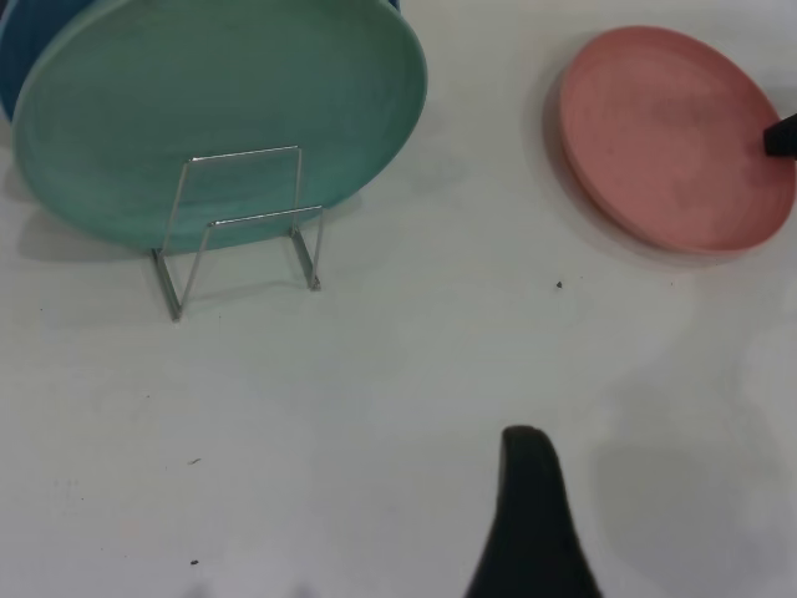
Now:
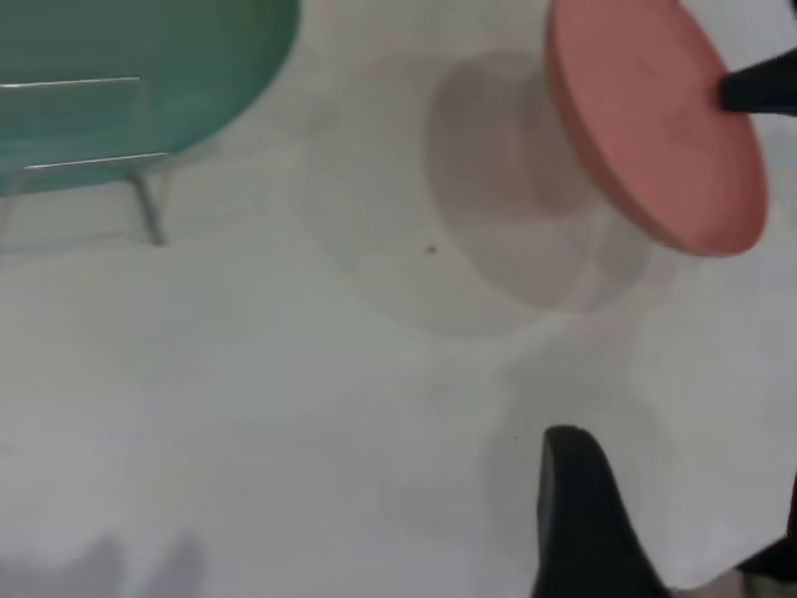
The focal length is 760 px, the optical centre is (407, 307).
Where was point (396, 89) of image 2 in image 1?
[520, 140]
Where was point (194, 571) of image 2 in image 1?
[352, 574]
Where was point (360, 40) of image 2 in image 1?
[485, 101]
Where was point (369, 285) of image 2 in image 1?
[500, 319]
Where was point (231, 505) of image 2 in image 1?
[381, 516]
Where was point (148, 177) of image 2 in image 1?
[305, 231]
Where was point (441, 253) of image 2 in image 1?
[567, 289]
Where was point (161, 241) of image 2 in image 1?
[319, 287]
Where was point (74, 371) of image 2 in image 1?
[248, 397]
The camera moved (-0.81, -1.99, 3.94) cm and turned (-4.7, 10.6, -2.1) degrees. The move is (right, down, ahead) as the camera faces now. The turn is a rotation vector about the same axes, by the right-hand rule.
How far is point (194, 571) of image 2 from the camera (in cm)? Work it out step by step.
Same point in image 1: (352, 574)
Lens distortion: small
Corrected for the turn = (352, 574) rotated by (4.7, -10.6, 2.1) degrees = (201, 508)
Disparity in y = 508 - 571 = -63 px
Pixels from centre = 508 - 307 = 201 px
Depth = (focal length * move down - pixels from centre * move ahead) / disparity = (760 * (-1.99) - 201 * 3.94) / (-63) = (-1512.4 - 791.94) / (-63) = -2304.34 / (-63) = 36.6 cm
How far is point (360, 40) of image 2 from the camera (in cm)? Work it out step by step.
Same point in image 1: (485, 101)
Lens distortion: small
Corrected for the turn = (485, 101) rotated by (4.7, -10.6, 2.1) degrees = (353, 33)
Disparity in x = 353 - 360 = -7 px, too small to triangulate
Depth ≈ 51.1 cm
